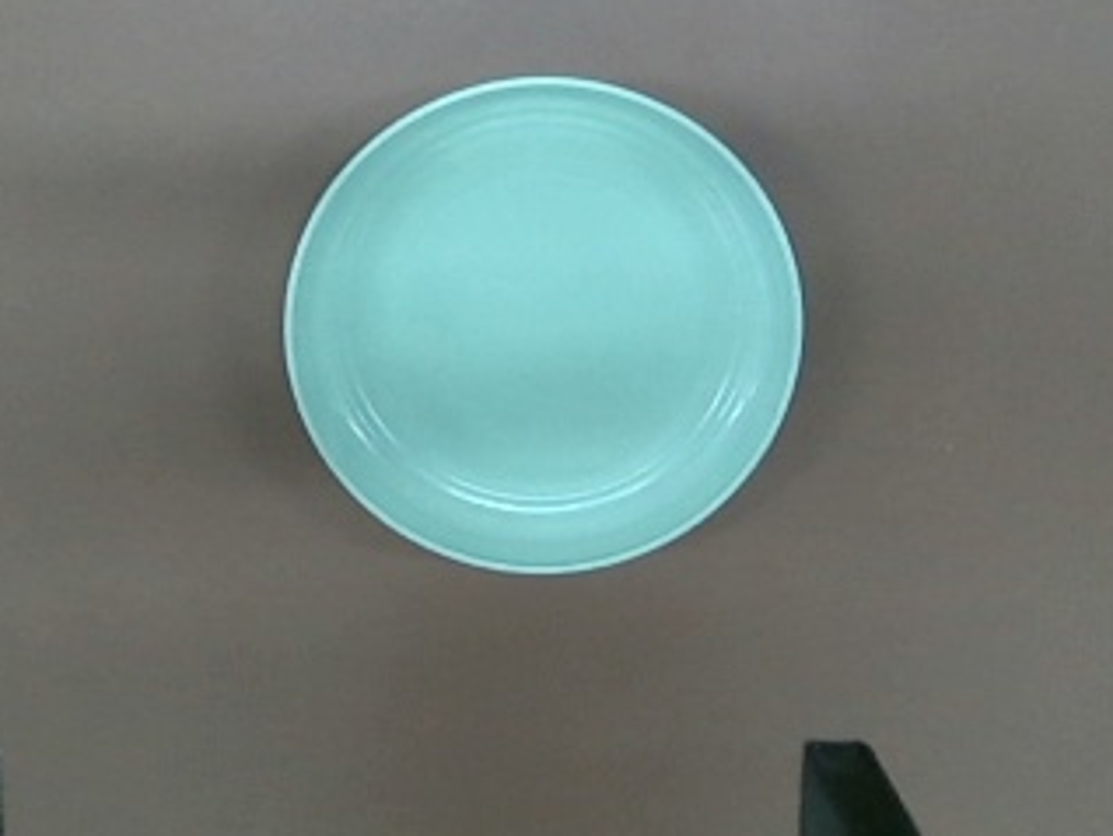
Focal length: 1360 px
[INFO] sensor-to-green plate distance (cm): 53.8
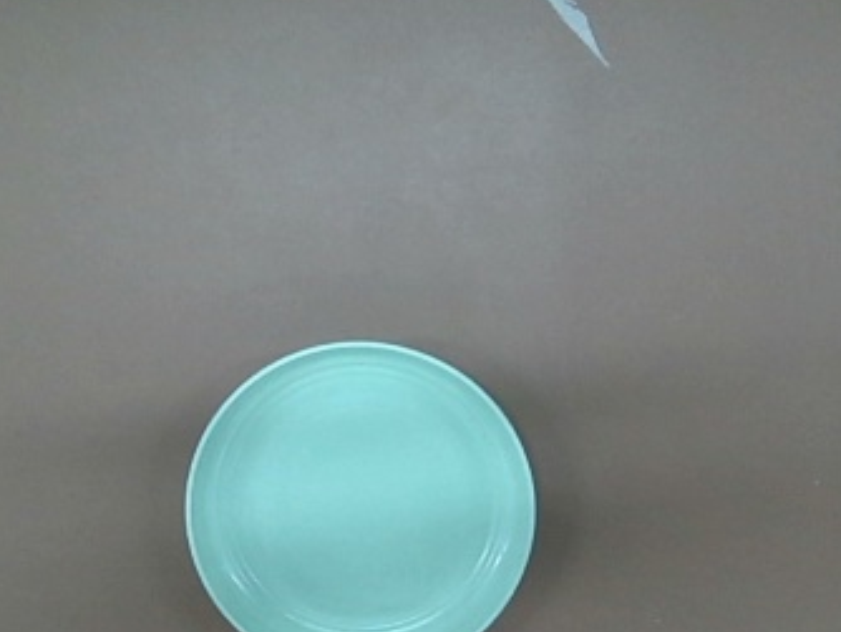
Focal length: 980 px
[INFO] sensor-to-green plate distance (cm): 57.0
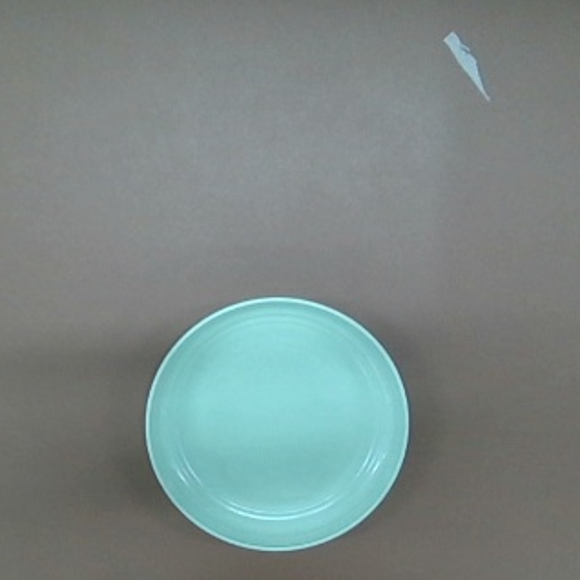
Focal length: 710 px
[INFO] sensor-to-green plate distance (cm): 54.8
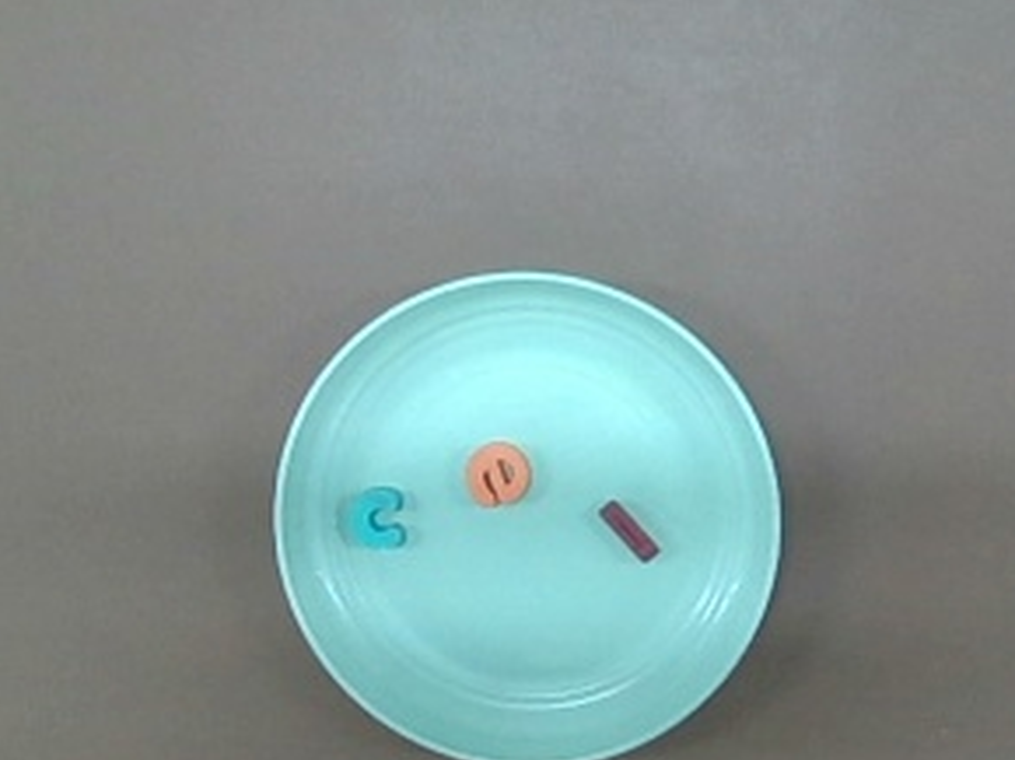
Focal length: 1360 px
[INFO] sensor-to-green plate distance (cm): 55.4
